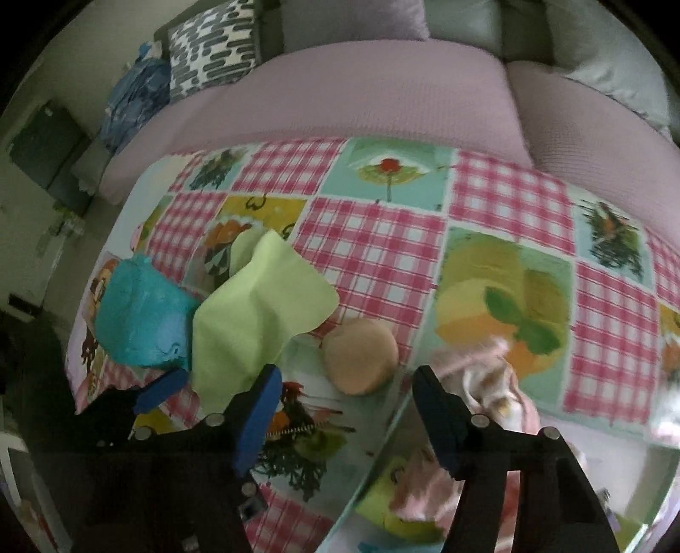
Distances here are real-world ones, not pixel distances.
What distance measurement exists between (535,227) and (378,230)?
136 mm

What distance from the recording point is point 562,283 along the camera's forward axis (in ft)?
0.492

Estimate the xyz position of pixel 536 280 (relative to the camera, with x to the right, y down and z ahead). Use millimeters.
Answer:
(143, -14, 157)

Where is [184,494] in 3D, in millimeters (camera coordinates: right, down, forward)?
(-43, 52, 45)

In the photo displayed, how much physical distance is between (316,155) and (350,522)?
0.336m

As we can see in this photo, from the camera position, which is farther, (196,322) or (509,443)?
(196,322)

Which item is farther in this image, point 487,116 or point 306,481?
point 487,116

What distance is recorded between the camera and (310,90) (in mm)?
339

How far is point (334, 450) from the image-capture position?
0.156 metres

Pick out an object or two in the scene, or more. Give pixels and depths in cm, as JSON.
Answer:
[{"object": "beige sponge", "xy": [361, 355], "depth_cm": 15.8}, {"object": "green cloth", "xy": [254, 314], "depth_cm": 19.4}, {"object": "pink-and-white soft toy", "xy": [488, 383], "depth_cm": 10.5}]

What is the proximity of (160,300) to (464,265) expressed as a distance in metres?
0.225

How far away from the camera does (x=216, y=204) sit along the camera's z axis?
27.1 centimetres

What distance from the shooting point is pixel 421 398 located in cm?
10.0

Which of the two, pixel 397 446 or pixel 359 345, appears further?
pixel 359 345

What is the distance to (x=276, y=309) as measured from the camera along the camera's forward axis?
0.617 feet

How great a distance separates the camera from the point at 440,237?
18.8cm

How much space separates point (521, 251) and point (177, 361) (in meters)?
0.296

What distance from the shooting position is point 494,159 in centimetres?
19.9
